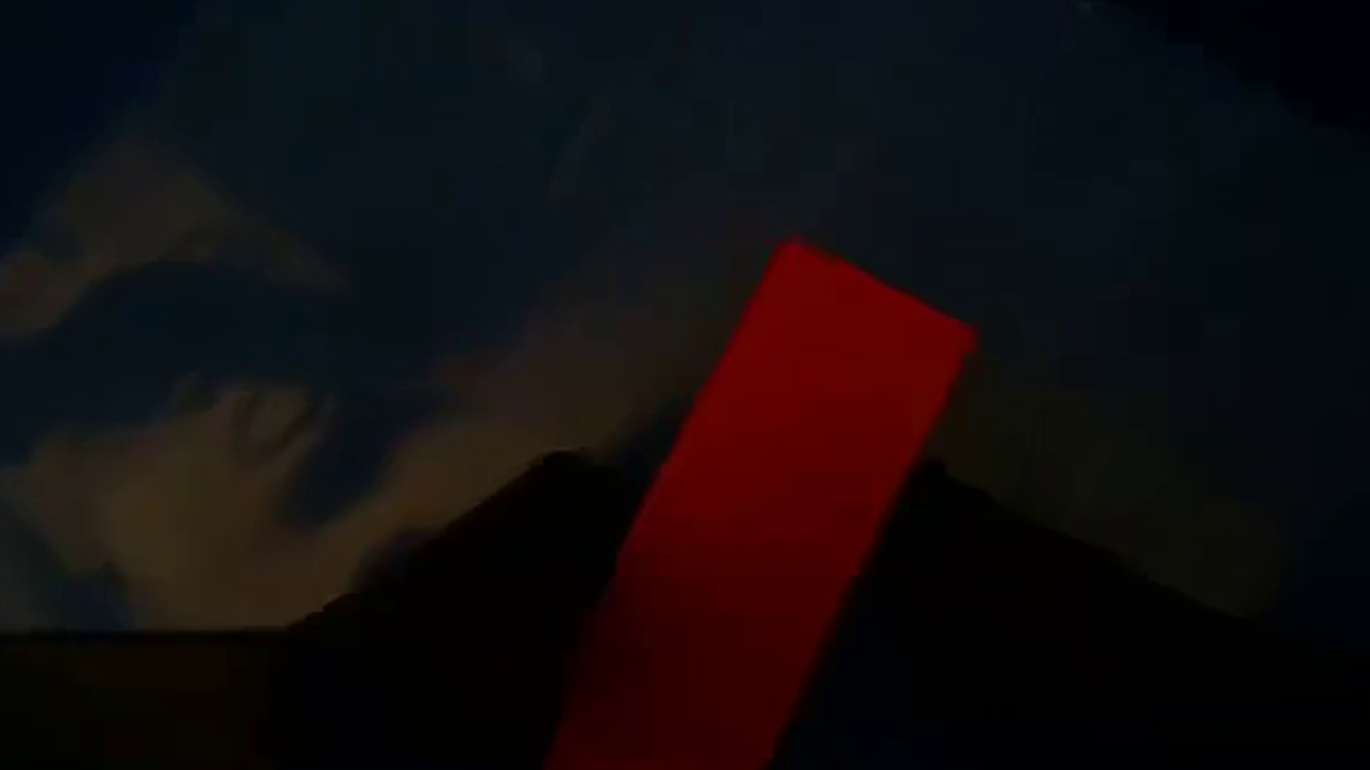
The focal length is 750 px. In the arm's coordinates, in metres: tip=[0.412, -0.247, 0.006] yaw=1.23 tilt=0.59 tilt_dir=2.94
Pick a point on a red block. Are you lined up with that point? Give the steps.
Red block: at (819, 406)
Spot straight below the gripper: (730, 494)
Error right in the image ≈ 0.012 m
Error up in the image ≈ 0.012 m
Image right, in the arm's axes = (cos(yaw), sin(yaw)) = (cos(1.23), sin(1.23)) = (0.334, 0.942)
Image up, in the arm's axes = (-sin(yaw), cos(yaw)) = (-0.942, 0.334)
Move = error right × image right + error up × image up = 0.012 × (0.334, 0.942) + 0.012 × (-0.942, 0.334) = (-0.007, 0.015) m
Goal = tip + move = (0.412, -0.247) + (-0.007, 0.015) = (0.405, -0.232) m
Length of the move = √((-0.007)² + 0.015²) = 0.017 m
Lined up (within 0.02 m)? 0.017 < 0.02, so yes
